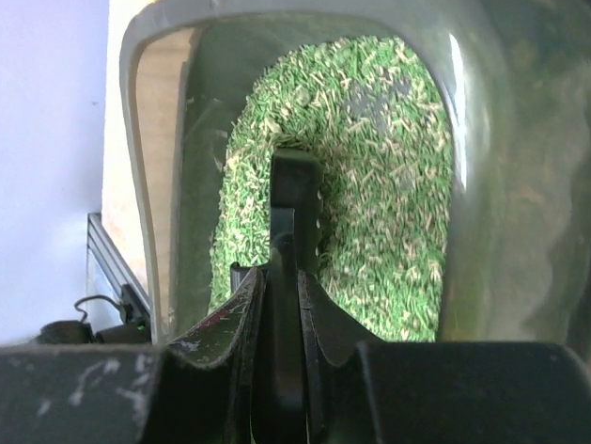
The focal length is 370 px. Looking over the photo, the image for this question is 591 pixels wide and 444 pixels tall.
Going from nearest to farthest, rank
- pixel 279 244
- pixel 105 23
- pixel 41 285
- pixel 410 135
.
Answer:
1. pixel 279 244
2. pixel 410 135
3. pixel 105 23
4. pixel 41 285

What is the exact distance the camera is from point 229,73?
250mm

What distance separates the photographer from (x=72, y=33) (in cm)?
55.2

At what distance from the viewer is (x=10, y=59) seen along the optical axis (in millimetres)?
524

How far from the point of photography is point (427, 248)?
188mm

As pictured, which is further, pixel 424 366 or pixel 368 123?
pixel 368 123

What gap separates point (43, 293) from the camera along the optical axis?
72.2 centimetres

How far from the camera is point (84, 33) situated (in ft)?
1.84

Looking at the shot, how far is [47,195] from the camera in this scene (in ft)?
2.10

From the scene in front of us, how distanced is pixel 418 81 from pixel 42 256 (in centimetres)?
74.6

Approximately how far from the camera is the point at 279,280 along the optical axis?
127mm

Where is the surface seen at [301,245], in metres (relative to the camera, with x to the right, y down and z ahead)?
(0.003, 0.011, 0.183)

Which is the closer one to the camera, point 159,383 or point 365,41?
point 159,383

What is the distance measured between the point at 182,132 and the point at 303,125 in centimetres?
8.1

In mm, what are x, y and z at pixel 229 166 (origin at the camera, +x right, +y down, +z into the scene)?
(-50, -42, 282)

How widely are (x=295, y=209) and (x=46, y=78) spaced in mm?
578

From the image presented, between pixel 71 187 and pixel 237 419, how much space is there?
72.5 cm

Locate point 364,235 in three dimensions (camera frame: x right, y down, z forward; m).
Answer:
(0.040, 0.008, 0.215)

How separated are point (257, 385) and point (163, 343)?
23.2 cm

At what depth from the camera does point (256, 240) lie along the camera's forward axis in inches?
10.82

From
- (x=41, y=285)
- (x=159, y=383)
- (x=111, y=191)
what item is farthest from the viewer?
(x=41, y=285)

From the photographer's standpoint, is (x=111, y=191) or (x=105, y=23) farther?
(x=111, y=191)

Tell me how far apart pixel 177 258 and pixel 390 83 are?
19.2cm
